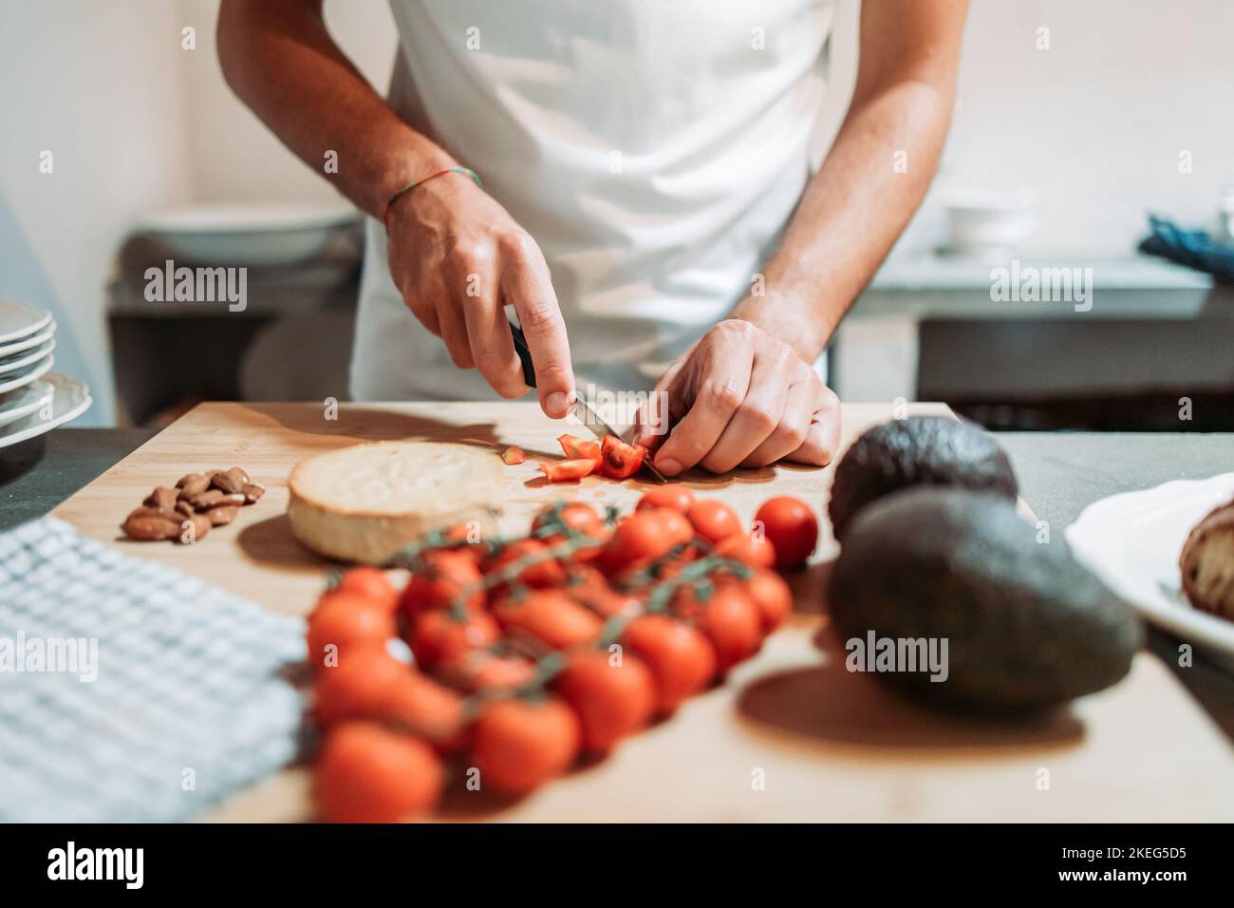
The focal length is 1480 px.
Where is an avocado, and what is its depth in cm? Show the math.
Position in the image: (979, 603)
Endpoints: (843, 546), (1130, 668)
Span in pixels = √((1130 - 843)² + (668 - 546)²) = 312 px
True span ≈ 10.3 cm
Depth = focal length × true span / span in pixels = 1480 × 10.3 / 312 = 48.9 cm
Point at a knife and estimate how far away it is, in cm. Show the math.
Position in the image: (578, 401)
Endpoints: (510, 332), (665, 482)
Span in pixels = √((665 - 510)² + (482 - 332)²) = 216 px
True span ≈ 11.4 cm
Depth = focal length × true span / span in pixels = 1480 × 11.4 / 216 = 78.1 cm
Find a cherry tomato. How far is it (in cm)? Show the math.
Position in the image: (387, 697)
Endpoints: (317, 680), (461, 714)
Span in pixels = √((461 - 317)² + (714 - 680)²) = 148 px
True span ≈ 4.7 cm
Depth = focal length × true span / span in pixels = 1480 × 4.7 / 148 = 47.0 cm
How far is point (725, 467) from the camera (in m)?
0.726
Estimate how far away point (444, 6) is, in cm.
86.7
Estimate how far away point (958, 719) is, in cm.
50.7
